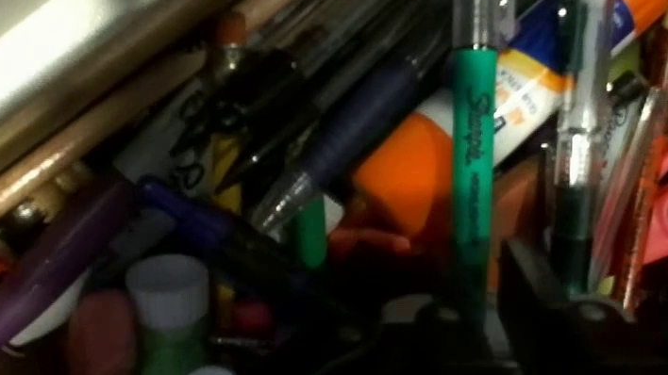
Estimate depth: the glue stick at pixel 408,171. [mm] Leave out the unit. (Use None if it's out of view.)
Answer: 182
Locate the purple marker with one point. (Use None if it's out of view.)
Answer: 54,270
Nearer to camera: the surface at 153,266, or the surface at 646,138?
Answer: surface at 153,266
